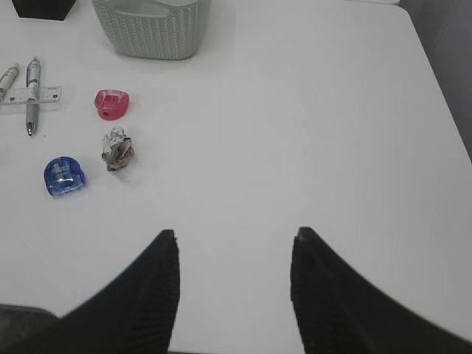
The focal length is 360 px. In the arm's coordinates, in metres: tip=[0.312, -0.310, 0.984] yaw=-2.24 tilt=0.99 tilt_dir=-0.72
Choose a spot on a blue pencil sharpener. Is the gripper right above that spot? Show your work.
Blue pencil sharpener: pixel (64, 177)
Where the gripper would land: (213, 334)
Offset right in the picture ≈ -0.154 m
Offset up in the picture ≈ 0.150 m
Picture right, in the arm's axes = (cos(yaw), sin(yaw)) = (cos(-2.24), sin(-2.24)) = (-0.620, -0.784)
Picture up, in the arm's axes = (-sin(yaw), cos(yaw)) = (0.784, -0.620)
Move = offset right · picture right + offset up · picture up = -0.154 · (-0.620, -0.784) + 0.150 · (0.784, -0.620) = (0.213, 0.028) m
Target = tip + move = (0.312, -0.310) + (0.213, 0.028) = (0.525, -0.282) m
Length of the move = √(0.213² + 0.028²) = 0.215 m
Lined up (within 0.02 m)? 0.215 ≥ 0.02, so no
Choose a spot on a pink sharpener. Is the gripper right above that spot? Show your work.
Pink sharpener: pixel (112, 102)
Where the gripper would land: (213, 334)
Offset right in the picture ≈ -0.125 m
Offset up in the picture ≈ 0.258 m
Picture right, in the arm's axes = (cos(yaw), sin(yaw)) = (cos(-2.24), sin(-2.24)) = (-0.620, -0.784)
Picture up, in the arm's axes = (-sin(yaw), cos(yaw)) = (0.784, -0.620)
Move = offset right · picture right + offset up · picture up = -0.125 · (-0.620, -0.784) + 0.258 · (0.784, -0.620) = (0.280, -0.062) m
Target = tip + move = (0.312, -0.310) + (0.280, -0.062) = (0.592, -0.372) m
Length of the move = √(0.280² + (-0.062)²) = 0.287 m
Lined up (within 0.02 m)? 0.287 ≥ 0.02, so no
